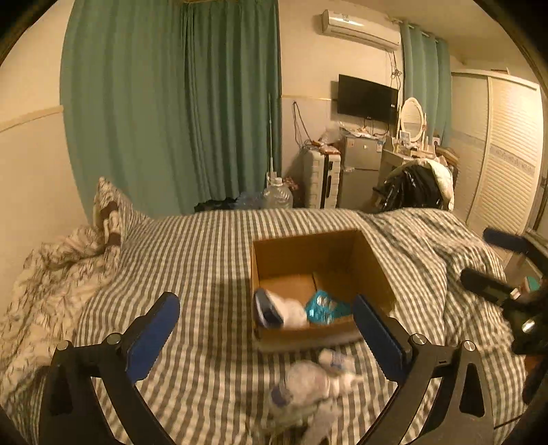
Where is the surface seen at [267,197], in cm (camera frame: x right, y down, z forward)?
(1.2, -28.2, 159.4)

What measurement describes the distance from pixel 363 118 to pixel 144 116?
1978 millimetres

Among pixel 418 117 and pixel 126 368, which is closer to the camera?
pixel 126 368

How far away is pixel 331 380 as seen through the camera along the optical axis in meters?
0.24

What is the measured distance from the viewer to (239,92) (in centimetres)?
171.1

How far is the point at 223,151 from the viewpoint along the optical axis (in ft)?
6.68

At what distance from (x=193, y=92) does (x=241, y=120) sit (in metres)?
0.58

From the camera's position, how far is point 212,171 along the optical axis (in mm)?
2132

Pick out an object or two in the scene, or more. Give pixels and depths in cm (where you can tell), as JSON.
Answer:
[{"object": "checked bedspread", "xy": [205, 259], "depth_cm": 49.6}, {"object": "water jug", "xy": [277, 195]}, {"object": "small fridge", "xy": [361, 168], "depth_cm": 172.5}, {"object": "wall television", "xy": [368, 99], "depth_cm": 164.2}, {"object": "air conditioner", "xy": [360, 29]}, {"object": "bed stand green curtains", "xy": [178, 102], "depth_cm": 149.0}]

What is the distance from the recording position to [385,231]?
56.1 cm

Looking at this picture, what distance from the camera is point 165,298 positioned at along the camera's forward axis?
9.3 cm

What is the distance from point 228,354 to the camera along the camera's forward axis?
1.045 ft

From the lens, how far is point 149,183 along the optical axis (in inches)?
44.18

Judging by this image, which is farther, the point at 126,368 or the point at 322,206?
the point at 322,206

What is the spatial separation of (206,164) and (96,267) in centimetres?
190.1

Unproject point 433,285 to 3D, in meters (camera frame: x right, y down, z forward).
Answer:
(0.411, 0.126, 0.387)

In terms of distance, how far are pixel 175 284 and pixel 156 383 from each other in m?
0.24
